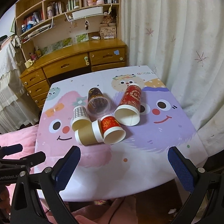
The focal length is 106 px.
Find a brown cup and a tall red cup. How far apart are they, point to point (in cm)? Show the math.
Brown cup: pixel (88, 136), depth ~ 30.7 cm
Tall red cup: pixel (131, 97), depth ~ 36.6 cm
Offset in the image plane ~ 18.5 cm
Depth offset = 36.6 - 30.7 = 5.9 cm
Total distance = sqrt(offset in the image plane**2 + depth offset**2) = sqrt(18.5**2 + 5.9**2) = 19.4 cm
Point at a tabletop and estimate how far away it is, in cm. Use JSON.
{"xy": [146, 73], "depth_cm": 60.7}
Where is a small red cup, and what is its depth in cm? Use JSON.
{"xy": [110, 128], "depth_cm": 30.8}
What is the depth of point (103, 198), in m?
0.245
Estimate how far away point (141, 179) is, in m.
0.281
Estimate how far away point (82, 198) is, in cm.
23.8
